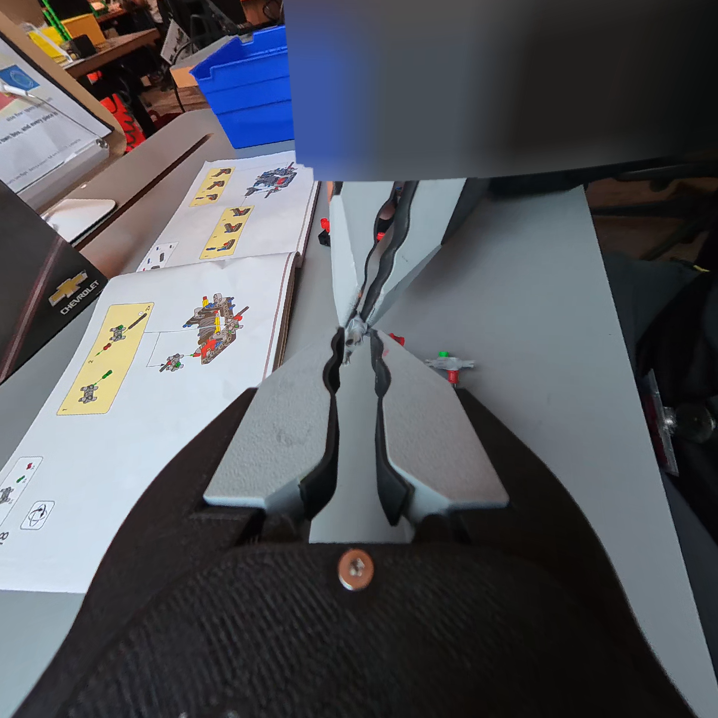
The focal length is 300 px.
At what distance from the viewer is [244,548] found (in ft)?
0.17

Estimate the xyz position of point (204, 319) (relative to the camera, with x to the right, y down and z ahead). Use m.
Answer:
(-0.135, -0.034, 0.262)

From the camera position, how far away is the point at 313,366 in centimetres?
10.4

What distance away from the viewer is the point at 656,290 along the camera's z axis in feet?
1.09

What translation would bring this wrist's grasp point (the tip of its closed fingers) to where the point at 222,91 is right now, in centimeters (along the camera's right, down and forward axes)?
(-19.7, -37.2, 28.4)

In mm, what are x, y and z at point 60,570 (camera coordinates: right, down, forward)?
(-169, 120, 171)

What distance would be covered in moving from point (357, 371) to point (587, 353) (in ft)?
0.49

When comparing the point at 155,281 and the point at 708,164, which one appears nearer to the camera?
the point at 155,281

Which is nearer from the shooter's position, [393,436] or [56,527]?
[393,436]

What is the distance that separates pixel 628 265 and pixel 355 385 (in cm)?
37.7

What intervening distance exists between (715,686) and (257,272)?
0.34m

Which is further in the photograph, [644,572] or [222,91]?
[222,91]

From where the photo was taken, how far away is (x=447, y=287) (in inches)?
9.74

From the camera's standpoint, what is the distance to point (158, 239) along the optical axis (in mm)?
362

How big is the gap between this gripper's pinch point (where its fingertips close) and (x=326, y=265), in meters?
0.16

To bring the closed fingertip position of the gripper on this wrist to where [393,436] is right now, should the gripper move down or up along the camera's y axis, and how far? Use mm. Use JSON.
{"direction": "down", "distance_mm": 35}

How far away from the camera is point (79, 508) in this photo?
190mm

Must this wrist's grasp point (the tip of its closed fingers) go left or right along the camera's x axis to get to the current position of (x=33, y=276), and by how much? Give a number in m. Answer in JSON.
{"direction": "left", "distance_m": 0.298}

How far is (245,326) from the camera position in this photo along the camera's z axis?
0.25m

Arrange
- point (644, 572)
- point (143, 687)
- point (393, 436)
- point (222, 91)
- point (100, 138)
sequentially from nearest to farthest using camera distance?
point (143, 687), point (393, 436), point (644, 572), point (100, 138), point (222, 91)

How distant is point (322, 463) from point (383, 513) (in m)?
0.11

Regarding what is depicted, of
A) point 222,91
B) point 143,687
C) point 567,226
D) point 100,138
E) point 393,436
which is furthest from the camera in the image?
point 222,91

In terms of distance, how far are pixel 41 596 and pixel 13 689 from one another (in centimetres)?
3.6

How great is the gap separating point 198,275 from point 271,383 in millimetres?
248

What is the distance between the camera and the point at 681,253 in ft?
3.57

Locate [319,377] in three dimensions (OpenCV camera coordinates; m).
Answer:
(-0.013, 0.006, 0.099)

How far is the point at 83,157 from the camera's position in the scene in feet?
1.20
